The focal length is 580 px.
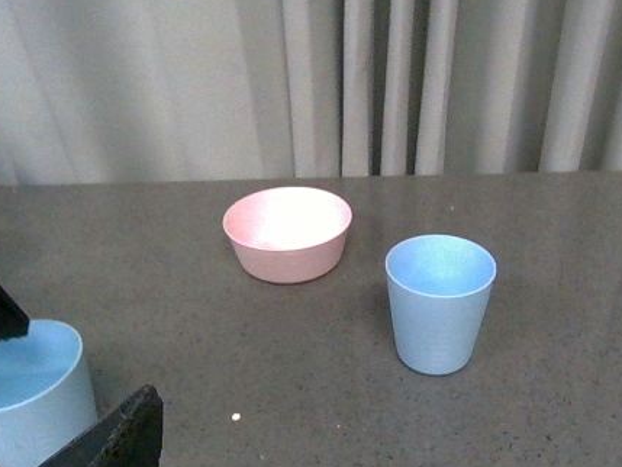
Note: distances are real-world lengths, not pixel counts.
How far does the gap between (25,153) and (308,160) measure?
0.35 m

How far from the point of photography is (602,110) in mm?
687

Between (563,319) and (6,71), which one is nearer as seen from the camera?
(563,319)

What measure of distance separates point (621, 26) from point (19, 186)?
0.74m

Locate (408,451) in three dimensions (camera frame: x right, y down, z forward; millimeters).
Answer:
(62, 140, 357)

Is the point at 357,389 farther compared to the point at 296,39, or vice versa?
the point at 296,39

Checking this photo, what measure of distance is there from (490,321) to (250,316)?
0.663 ft

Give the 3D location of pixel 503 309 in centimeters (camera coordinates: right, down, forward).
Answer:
(16.5, 6.5, 48.0)

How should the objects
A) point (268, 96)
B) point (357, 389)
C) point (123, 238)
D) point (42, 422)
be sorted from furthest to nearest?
point (268, 96)
point (123, 238)
point (357, 389)
point (42, 422)

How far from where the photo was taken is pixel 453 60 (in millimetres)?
638

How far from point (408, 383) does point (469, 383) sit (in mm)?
44

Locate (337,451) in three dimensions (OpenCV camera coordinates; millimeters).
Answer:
(17, 140, 361)

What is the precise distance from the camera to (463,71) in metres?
0.66

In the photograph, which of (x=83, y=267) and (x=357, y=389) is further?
(x=83, y=267)

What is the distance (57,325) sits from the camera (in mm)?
371

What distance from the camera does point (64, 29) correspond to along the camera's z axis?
2.179 ft

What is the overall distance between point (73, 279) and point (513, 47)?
0.52 meters

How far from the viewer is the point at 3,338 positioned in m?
0.35

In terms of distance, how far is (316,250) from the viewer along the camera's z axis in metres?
0.51

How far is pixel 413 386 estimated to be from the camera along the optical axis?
40.9cm

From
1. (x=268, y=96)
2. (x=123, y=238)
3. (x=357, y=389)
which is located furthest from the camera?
(x=268, y=96)

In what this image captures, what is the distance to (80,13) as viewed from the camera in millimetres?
656

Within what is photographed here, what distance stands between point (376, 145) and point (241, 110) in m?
0.17
